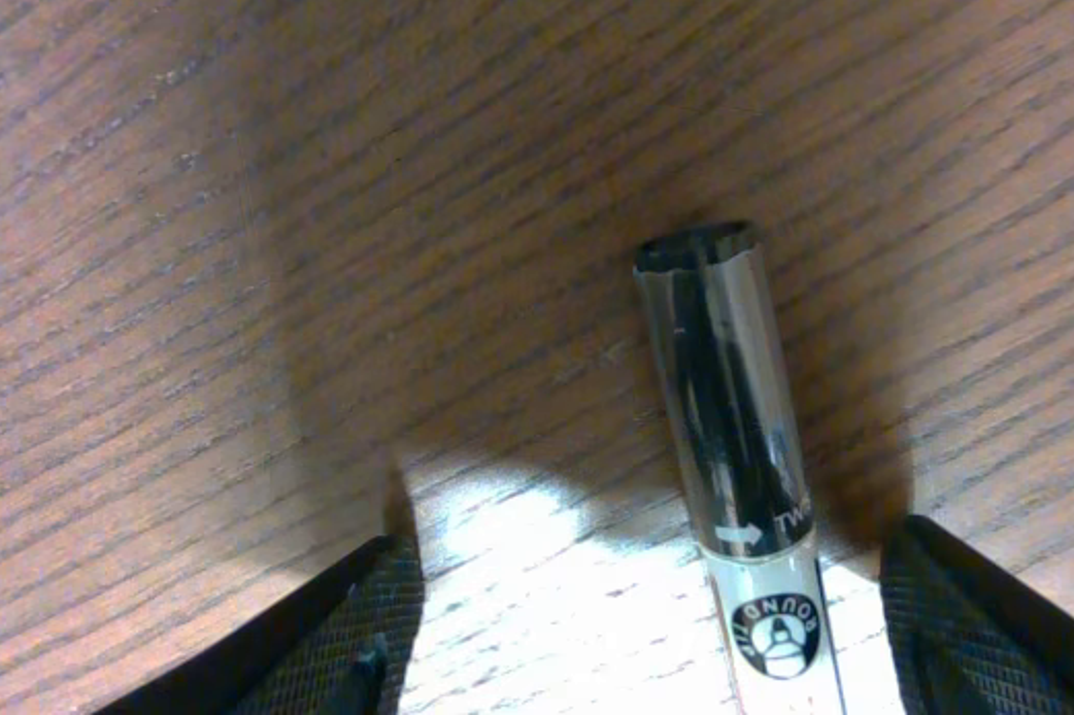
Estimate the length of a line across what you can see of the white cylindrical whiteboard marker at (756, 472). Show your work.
Real size ≈ 1.3 cm
Opposite edges: (686, 488), (801, 462)
Size in the image = √((801 - 686)² + (488 - 462)²) = 118 px
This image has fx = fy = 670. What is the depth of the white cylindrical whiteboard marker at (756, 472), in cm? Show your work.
Distance from the camera = focal length × real size / size in the image = 670 × 1.3 / 118 = 7.4 cm
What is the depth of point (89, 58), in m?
0.075
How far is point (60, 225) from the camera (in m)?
0.081
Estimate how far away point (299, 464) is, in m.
0.091
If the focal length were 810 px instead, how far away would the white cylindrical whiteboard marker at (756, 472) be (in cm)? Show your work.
Distance from the camera = focal length × real size / size in the image = 810 × 1.3 / 118 = 8.9 cm
